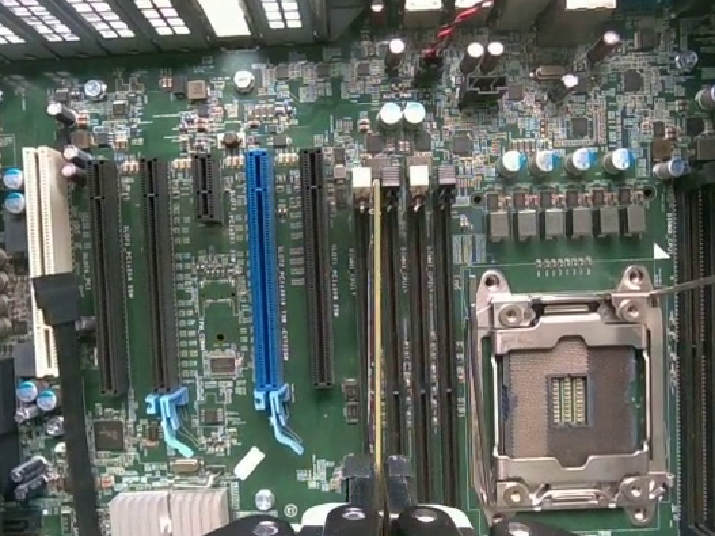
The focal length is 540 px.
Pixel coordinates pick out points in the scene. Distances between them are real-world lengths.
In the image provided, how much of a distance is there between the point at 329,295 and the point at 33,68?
0.481 feet

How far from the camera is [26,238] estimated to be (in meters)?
0.204

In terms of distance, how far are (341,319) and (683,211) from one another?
0.452ft

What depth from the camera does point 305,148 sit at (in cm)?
20.3

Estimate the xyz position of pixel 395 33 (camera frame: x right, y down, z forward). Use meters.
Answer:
(0.015, -0.090, 0.210)

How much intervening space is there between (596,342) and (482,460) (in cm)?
6.3

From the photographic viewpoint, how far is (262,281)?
0.202 m

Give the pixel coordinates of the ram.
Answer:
(380,331)

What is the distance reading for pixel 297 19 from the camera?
0.193 meters

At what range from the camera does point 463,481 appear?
0.677ft

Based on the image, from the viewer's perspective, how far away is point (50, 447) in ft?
0.680

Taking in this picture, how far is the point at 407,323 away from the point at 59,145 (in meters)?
0.154

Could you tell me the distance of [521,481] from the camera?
0.204m

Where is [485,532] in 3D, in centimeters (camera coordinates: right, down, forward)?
(5.0, 10.4, 20.6)

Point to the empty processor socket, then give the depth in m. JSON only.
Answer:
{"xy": [569, 399], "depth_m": 0.206}

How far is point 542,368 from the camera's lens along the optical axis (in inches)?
8.11
